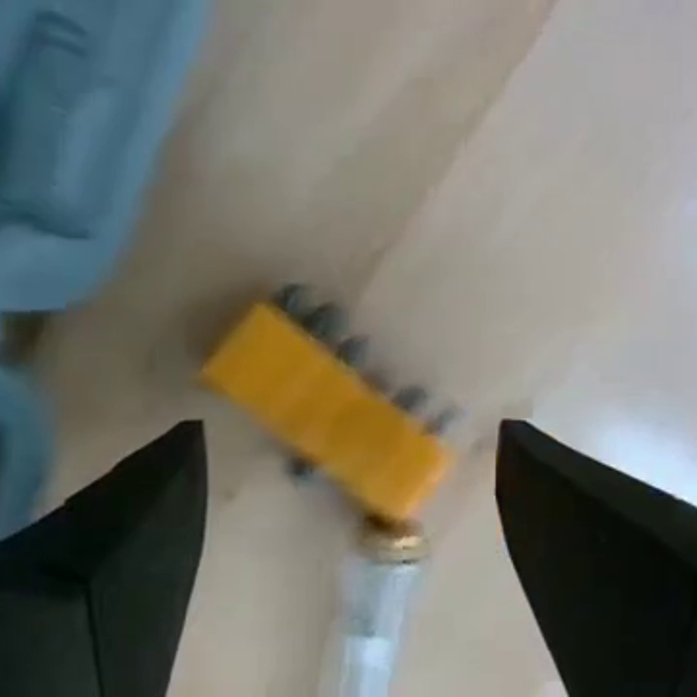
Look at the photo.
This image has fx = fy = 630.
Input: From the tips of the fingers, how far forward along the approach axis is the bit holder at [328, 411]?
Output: 1 centimeter ahead.
